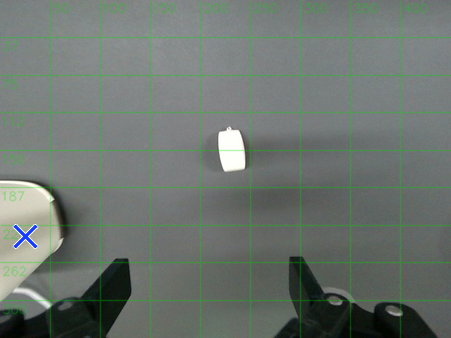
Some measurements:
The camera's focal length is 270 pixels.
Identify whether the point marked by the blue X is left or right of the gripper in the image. Left.
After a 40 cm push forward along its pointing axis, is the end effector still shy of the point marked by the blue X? No.
